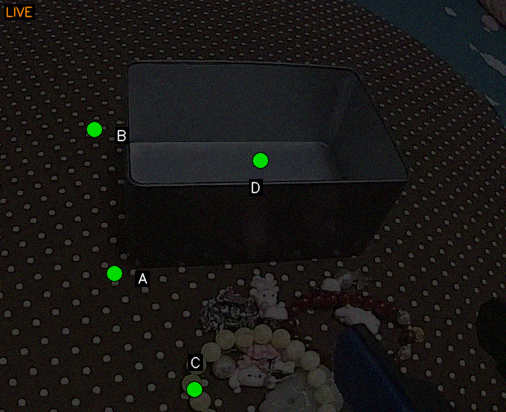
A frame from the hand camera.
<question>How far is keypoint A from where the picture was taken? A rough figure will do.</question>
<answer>Keypoint A appears at a camera distance of 25 centimeters.</answer>
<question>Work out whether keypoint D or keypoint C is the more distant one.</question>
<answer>Comparing keypoint D with keypoint C, the object at greater depth is keypoint D.</answer>
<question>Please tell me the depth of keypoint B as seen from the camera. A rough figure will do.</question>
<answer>The camera is separated from keypoint B by 31 centimeters.</answer>
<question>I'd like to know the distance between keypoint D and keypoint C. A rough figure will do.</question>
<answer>The vector from keypoint D to keypoint C has a length of 16 centimeters.</answer>
